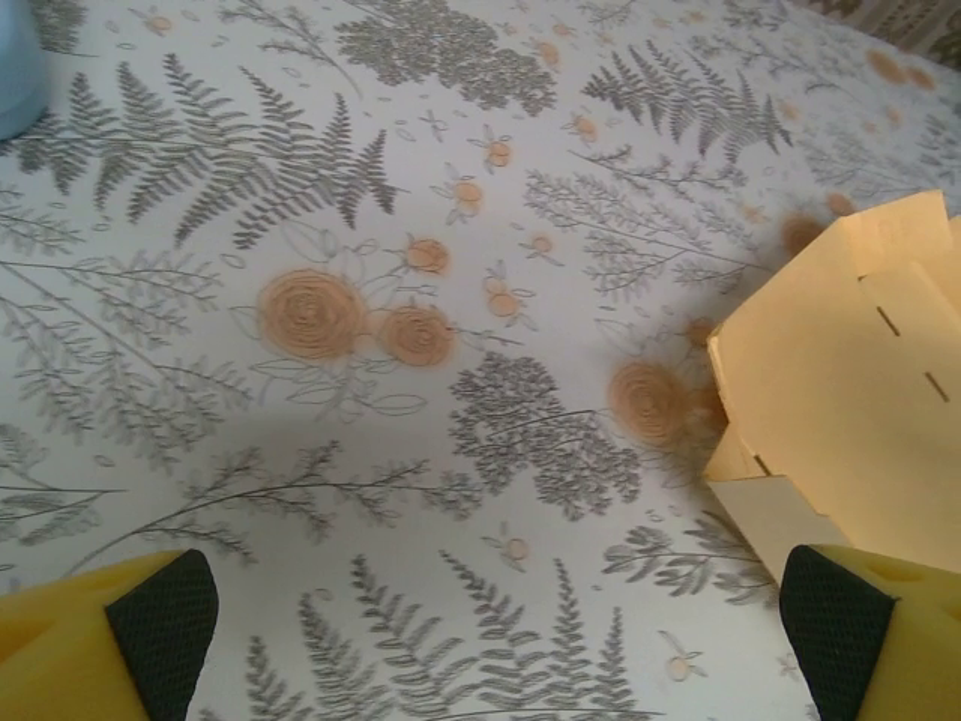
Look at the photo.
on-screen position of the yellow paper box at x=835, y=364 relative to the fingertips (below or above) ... Above
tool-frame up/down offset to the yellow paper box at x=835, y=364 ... Down by 5.6 centimetres
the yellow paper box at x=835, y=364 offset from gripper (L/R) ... Right by 17.3 centimetres
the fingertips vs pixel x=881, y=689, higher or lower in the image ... Higher
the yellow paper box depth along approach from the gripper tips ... 19.2 centimetres
